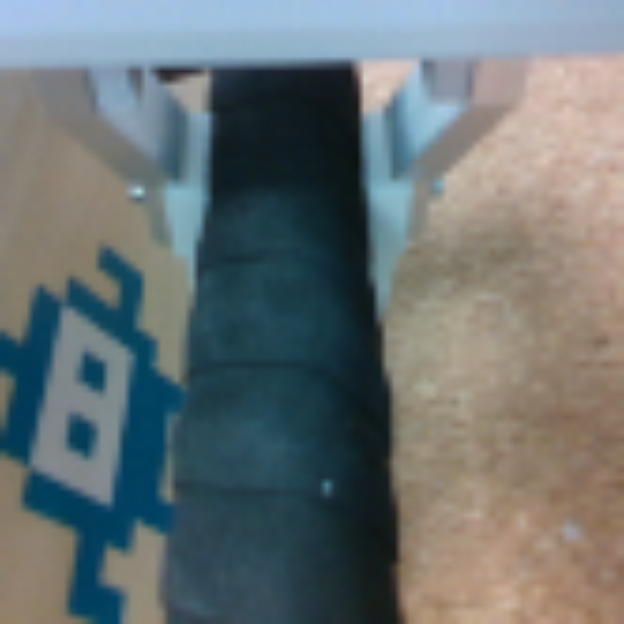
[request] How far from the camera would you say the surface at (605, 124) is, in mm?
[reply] 277 millimetres, roughly.
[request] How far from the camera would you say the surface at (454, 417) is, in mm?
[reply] 254 millimetres, roughly.
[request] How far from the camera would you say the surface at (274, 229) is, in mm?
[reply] 130 millimetres, roughly.
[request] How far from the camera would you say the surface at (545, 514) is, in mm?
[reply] 229 millimetres, roughly.
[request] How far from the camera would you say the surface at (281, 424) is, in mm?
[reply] 109 millimetres, roughly.
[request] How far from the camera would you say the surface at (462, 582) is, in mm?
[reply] 231 millimetres, roughly.
